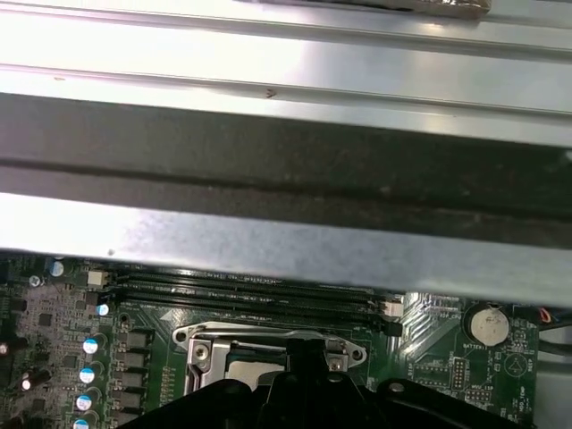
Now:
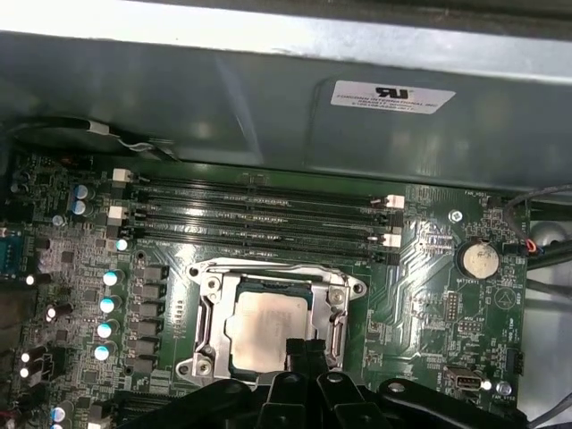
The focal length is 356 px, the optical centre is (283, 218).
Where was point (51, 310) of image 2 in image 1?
[26, 382]
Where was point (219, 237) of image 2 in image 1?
[208, 299]
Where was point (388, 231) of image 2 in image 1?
[390, 297]
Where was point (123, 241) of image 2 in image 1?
[104, 306]
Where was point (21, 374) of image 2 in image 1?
out of view
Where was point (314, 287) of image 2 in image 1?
hidden
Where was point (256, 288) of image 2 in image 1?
[248, 355]
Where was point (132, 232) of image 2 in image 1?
[113, 298]
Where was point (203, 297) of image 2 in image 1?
[191, 365]
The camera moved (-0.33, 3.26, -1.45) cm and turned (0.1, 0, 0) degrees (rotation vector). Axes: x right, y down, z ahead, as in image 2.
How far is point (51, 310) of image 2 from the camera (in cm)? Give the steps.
Same point in image 1: (26, 382)
Lens distortion: small
With the camera's turn undone = (26, 382) rotated by (-0.1, 0, 0) degrees = (26, 383)
Disparity in y = 383 - 310 = 73 px
Pixels from centre = 383 - 218 = 165 px
Depth = (focal length · move down - pixels from centre · move ahead) / disparity = (356 · 3.26 - 165 · (-1.45)) / 73 = (1160.56 - (-239.25)) / 73 = 1399.81 / 73 = 19.2 cm
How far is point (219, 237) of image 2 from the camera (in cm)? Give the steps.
Same point in image 1: (208, 299)
Lens distortion: small
With the camera's turn undone = (208, 299) rotated by (-0.1, 0, 0) degrees = (208, 300)
Disparity in y = 300 - 237 = 63 px
Pixels from centre = 300 - 218 = 82 px
Depth = (focal length · move down - pixels from centre · move ahead) / disparity = (356 · 3.26 - 82 · (-1.45)) / 63 = (1160.56 - (-118.9)) / 63 = 1279.46 / 63 = 20.3 cm
